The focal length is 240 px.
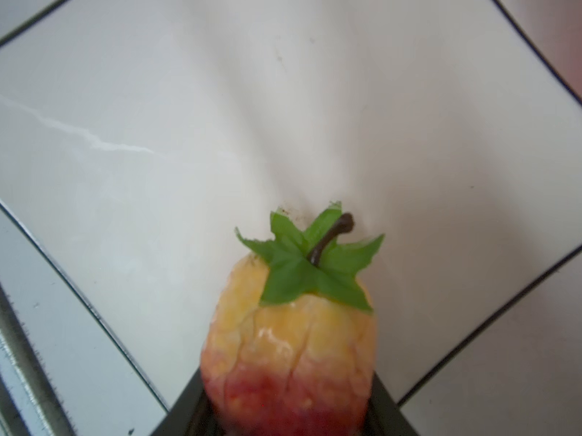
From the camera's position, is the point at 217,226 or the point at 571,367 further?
the point at 571,367

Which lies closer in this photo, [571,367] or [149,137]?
[149,137]

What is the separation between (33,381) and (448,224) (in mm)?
212

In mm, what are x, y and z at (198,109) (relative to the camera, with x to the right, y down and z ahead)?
(-40, -44, 105)

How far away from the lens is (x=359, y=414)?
0.204 feet

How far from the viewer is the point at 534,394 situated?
13.3 centimetres

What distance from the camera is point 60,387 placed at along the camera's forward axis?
118 mm

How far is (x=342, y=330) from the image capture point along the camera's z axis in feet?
0.205

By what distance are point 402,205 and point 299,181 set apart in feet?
0.163

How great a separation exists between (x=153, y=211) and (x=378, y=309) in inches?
4.46

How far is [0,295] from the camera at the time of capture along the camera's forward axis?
115mm

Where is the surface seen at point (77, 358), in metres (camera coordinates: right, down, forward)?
(-0.105, 0.064, 0.118)

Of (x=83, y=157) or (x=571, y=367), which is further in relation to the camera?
(x=571, y=367)

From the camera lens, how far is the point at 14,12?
0.101 m

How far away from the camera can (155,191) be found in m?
0.105

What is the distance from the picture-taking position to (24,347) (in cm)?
11.7

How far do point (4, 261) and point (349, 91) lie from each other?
0.178 meters
